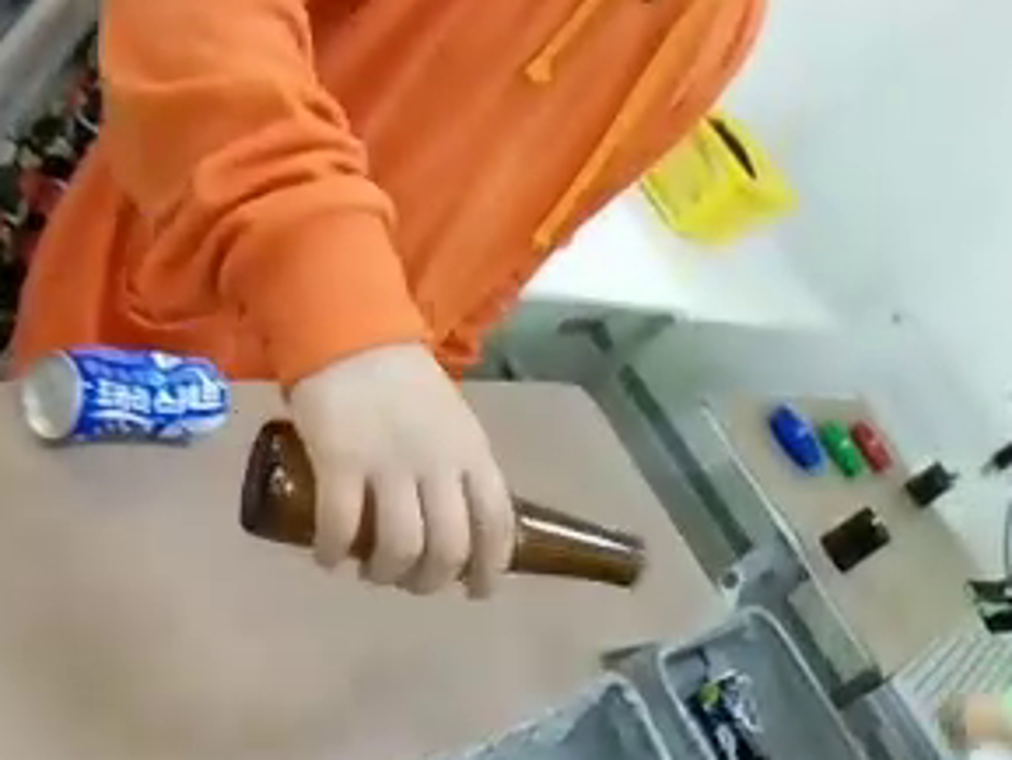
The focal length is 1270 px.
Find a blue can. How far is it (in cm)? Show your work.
Pixel: (92, 394)
Opposite edges: (124, 350), (127, 438)
Size in pixels = √((127 − 124)² + (438 − 350)²) = 88 px
Physical size ≈ 5.3 cm
Distance = focal length × physical size / size in pixels = 1270 × 5.3 / 88 = 76.5 cm
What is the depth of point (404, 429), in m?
0.550
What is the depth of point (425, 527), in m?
0.547
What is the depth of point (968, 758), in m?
2.165
